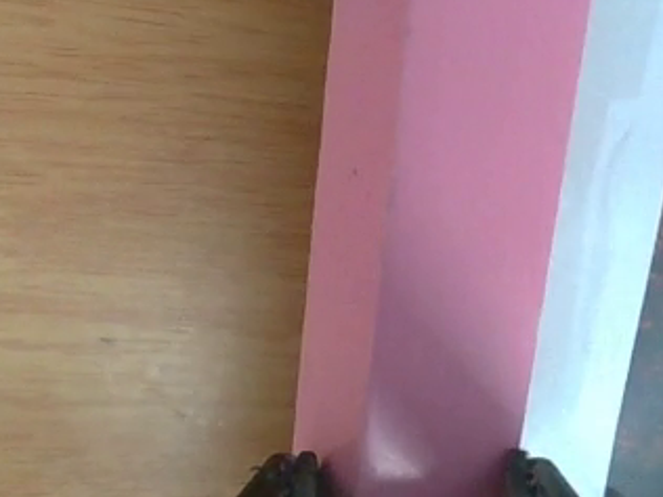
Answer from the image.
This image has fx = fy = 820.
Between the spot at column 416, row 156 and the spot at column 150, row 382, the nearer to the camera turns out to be the spot at column 416, row 156.
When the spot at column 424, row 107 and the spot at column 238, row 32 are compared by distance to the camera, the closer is the spot at column 424, row 107.
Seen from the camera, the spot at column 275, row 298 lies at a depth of 187 mm.
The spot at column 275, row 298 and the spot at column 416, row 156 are 115 mm apart.
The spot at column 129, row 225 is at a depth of 176 mm.
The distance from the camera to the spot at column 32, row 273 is 177 mm.
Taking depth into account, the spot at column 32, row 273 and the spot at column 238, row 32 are 66 mm apart.
